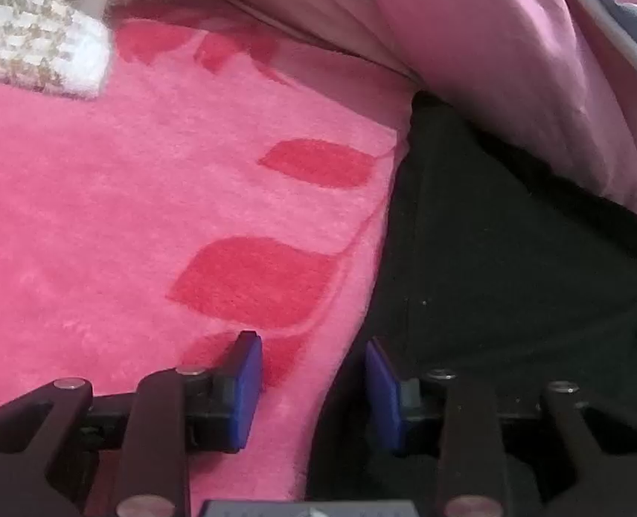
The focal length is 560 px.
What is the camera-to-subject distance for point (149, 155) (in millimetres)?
202

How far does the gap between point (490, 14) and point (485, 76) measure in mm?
41

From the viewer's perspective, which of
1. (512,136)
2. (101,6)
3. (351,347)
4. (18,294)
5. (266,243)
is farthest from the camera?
(512,136)

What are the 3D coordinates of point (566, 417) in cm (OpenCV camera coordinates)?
(4.0, 2.6, 8.1)

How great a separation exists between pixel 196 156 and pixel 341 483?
0.139 metres

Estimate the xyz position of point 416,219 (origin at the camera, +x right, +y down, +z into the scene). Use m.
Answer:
(0.039, -0.015, 0.218)

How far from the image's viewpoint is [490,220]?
0.773ft

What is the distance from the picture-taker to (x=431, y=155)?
0.837 ft

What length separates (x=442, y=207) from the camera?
22.7 cm

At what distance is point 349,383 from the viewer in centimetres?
15.4

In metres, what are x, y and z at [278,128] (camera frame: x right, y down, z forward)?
(-0.019, -0.061, 0.254)

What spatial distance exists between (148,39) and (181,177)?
0.111 metres

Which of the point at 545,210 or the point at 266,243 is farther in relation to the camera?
the point at 545,210

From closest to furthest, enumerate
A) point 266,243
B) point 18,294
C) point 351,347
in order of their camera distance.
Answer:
point 18,294
point 351,347
point 266,243

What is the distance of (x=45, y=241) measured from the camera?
0.152m

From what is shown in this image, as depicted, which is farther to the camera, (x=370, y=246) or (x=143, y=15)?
(x=143, y=15)

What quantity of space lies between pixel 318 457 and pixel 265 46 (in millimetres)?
245

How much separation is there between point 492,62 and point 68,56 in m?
0.220

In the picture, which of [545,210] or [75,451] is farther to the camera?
[545,210]

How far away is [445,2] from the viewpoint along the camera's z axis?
0.887ft

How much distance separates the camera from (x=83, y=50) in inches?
8.32

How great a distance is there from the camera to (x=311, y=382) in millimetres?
159

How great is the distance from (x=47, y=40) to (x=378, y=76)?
196 mm
